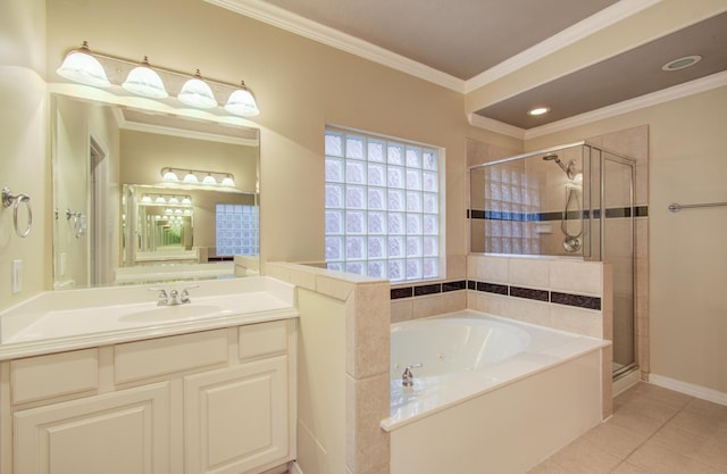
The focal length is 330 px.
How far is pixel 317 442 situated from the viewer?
1.42 metres

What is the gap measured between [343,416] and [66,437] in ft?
3.16

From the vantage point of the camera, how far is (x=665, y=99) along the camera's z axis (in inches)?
100

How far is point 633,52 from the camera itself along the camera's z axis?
6.46ft

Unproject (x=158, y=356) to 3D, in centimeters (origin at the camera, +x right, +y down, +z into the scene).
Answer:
(-80, 47, 128)

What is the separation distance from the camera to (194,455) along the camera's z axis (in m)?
1.35

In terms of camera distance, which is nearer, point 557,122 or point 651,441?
point 651,441

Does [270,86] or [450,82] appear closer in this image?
[270,86]

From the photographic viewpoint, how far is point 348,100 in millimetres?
2318

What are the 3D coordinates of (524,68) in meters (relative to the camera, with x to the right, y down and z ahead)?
(1.23, -1.28, 2.50)

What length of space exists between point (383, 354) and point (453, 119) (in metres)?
2.35

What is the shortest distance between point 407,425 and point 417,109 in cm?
227

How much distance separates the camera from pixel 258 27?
197 centimetres

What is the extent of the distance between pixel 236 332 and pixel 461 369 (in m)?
1.70

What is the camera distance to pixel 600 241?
242cm

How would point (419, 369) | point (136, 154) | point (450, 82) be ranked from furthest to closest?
point (450, 82) → point (419, 369) → point (136, 154)

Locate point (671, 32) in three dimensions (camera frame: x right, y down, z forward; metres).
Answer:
(1.68, -1.11, 1.78)

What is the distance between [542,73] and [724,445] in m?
2.54

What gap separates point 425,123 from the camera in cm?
271

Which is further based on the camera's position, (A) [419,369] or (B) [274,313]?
(A) [419,369]

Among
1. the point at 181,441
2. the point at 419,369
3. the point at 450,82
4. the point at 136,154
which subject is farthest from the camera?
the point at 450,82

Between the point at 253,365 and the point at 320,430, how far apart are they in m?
0.41

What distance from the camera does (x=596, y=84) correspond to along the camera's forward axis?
240cm
